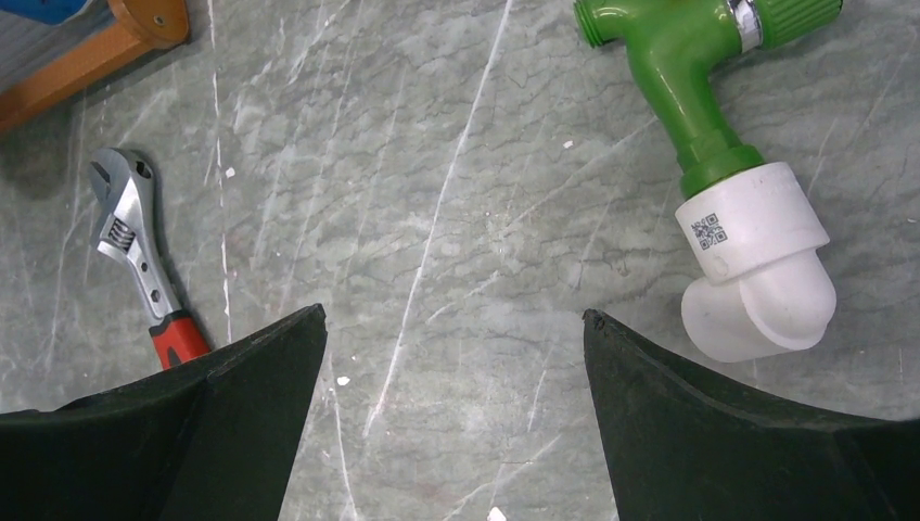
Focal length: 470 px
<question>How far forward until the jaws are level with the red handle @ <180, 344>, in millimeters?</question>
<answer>roughly 61 millimeters</answer>
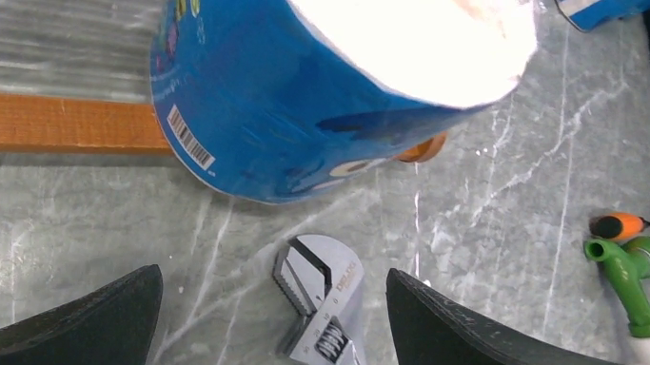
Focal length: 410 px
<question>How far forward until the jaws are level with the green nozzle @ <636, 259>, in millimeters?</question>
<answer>roughly 140 millimeters</answer>
